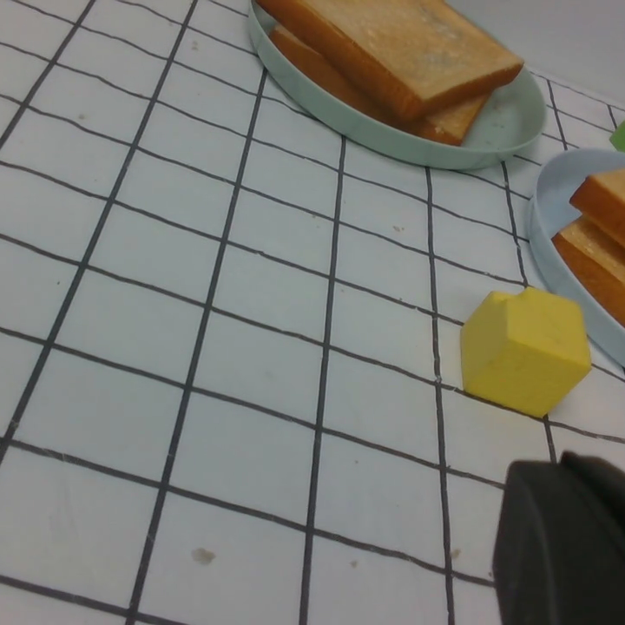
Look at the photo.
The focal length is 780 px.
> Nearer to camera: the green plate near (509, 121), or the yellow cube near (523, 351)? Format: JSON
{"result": "yellow cube"}
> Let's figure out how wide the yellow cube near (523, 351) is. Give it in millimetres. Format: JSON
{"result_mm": 52}
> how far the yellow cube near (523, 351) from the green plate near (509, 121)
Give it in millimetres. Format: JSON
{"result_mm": 234}
